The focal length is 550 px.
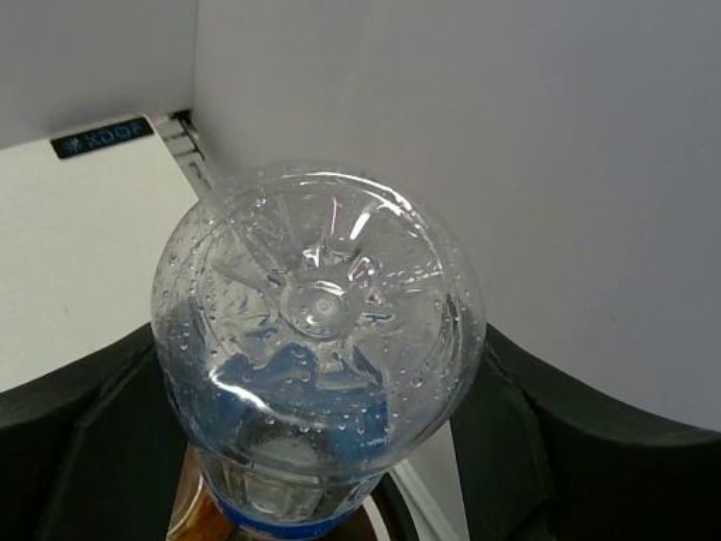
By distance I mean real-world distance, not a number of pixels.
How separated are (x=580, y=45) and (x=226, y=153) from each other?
0.473 metres

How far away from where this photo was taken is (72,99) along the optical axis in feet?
1.912

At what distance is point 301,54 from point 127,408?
0.422 metres

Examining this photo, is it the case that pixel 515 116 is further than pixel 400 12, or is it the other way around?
pixel 400 12

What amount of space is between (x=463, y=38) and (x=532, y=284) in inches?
6.29

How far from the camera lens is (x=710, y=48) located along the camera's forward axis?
231 mm

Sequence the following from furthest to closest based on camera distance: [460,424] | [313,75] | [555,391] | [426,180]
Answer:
[313,75] > [426,180] > [460,424] > [555,391]

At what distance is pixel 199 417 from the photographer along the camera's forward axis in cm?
9.8

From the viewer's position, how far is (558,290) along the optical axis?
347 millimetres

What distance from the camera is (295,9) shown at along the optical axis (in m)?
0.443

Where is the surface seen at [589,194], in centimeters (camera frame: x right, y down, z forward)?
(12.5, -4.2, 30.4)

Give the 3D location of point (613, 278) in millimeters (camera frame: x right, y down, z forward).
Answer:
(142, 5, 313)

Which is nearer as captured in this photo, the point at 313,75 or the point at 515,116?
the point at 515,116

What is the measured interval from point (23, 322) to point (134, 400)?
0.486 meters

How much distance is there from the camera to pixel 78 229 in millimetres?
561

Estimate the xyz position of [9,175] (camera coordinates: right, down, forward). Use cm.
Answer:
(-37.0, -10.0, 56.6)

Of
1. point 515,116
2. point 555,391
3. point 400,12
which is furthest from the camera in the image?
point 400,12

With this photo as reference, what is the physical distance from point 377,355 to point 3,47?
558 mm

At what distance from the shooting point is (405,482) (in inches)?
21.33

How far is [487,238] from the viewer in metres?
0.377

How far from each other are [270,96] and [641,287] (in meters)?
0.375

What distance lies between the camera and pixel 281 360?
97 mm

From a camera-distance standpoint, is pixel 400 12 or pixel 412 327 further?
pixel 400 12
